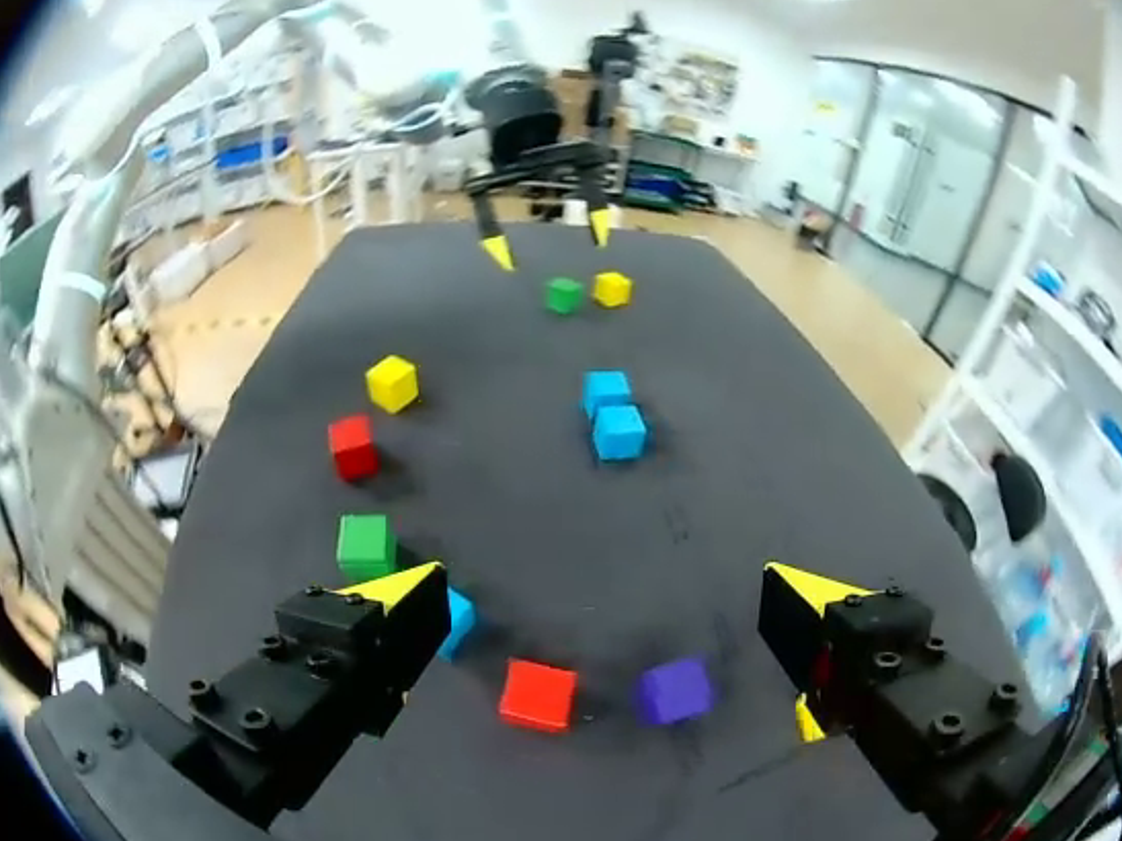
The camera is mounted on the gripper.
From this photo, how wide is the blue cube at (x=618, y=427), in meters?
Answer: 0.039
What's farther from the viewpoint: the yellow cube at (x=390, y=382) or the green cube at (x=368, y=546)?
Answer: yellow cube
For the blue cube at (x=618, y=427) and the dark purple cube at (x=673, y=690), which is farther from the camera?
Answer: blue cube
